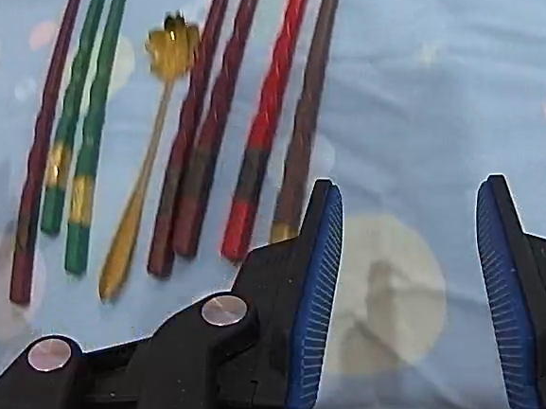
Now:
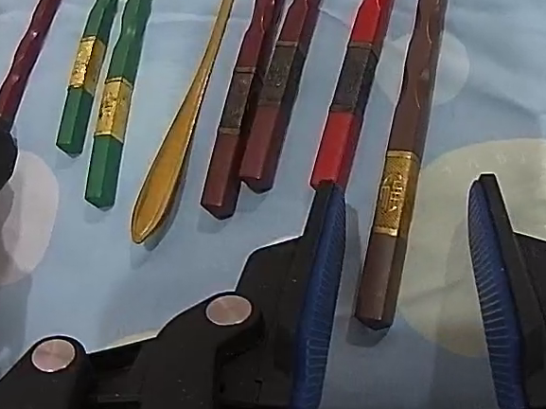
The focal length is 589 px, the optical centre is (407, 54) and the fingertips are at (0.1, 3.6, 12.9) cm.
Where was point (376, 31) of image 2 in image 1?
[265, 136]
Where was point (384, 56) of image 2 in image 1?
[272, 155]
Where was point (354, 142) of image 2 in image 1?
[250, 224]
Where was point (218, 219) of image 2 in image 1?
[160, 281]
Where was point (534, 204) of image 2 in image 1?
[378, 263]
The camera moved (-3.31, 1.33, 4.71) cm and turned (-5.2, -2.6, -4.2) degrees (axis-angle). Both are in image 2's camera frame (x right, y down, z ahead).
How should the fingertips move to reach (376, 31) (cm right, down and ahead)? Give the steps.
In image 1: (265, 136)
Lens distortion: small
Corrected for the turn = (265, 136) rotated by (5.2, 2.6, 4.2) degrees = (290, 72)
Disparity in x = 290 - 376 = -86 px
Pixels from centre = 290 - 407 = -117 px
Depth = (focal length · move right - pixels from centre · move ahead) / disparity = (589 · (-3.31) - (-117) · 4.71) / (-86) = (-1949.59 - (-551.07)) / (-86) = -1398.52 / (-86) = 16.3 cm
Right of the camera = (x - centre x) · depth / focal length = (376 - 407) · 16.3 / 589 = -0.9 cm
Down from the camera = (y - centre y) · depth / focal length = (31 - 54) · 16.3 / 589 = -0.6 cm
From the fingertips = (right, down, depth) - fingertips = (-0.9, -0.6, 16.3) - (0.1, 3.6, 12.9) = (-1.0, -4.2, 3.4) cm
Would the fingertips close on that exact spot? no
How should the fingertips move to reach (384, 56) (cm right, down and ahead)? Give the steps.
In image 1: (272, 155)
Lens distortion: small
Corrected for the turn = (272, 155) rotated by (5.2, 2.6, 4.2) degrees = (296, 91)
Disparity in x = 296 - 384 = -88 px
Pixels from centre = 296 - 407 = -111 px
Depth = (focal length · move right - pixels from centre · move ahead) / disparity = (589 · (-3.31) - (-111) · 4.71) / (-88) = (-1949.59 - (-522.81)) / (-88) = -1426.78 / (-88) = 16.2 cm
Right of the camera = (x - centre x) · depth / focal length = (384 - 407) · 16.2 / 589 = -0.6 cm
Down from the camera = (y - centre y) · depth / focal length = (56 - 54) · 16.2 / 589 = 0.1 cm
From the fingertips = (right, down, depth) - fingertips = (-0.6, 0.1, 16.2) - (0.1, 3.6, 12.9) = (-0.7, -3.5, 3.3) cm
Would the fingertips close on that exact spot? no
